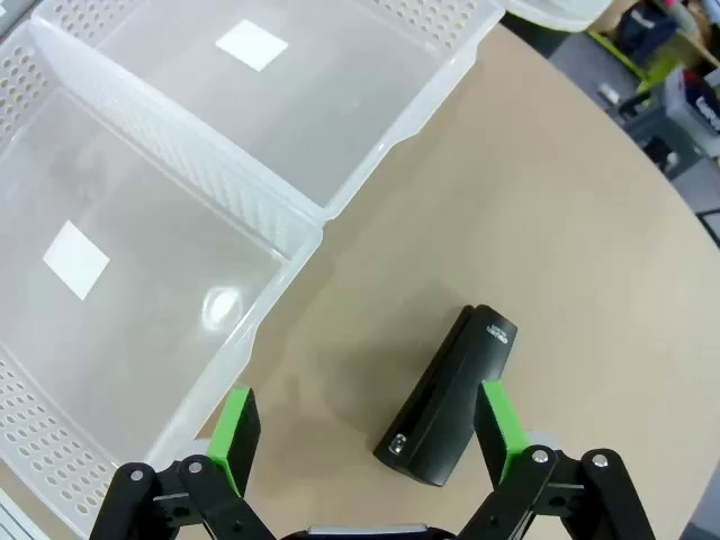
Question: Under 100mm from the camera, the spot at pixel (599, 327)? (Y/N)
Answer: N

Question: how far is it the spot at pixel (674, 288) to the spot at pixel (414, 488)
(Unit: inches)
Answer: Best guess: 12.0in.

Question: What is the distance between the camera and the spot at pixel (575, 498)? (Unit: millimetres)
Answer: Its depth is about 87mm.

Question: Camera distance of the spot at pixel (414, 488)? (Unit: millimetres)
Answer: I'd say 251mm.

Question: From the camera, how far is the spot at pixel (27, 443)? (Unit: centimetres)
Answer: Looks like 16.7cm.

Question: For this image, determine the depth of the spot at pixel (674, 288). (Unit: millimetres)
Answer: The spot at pixel (674, 288) sits about 312mm away.

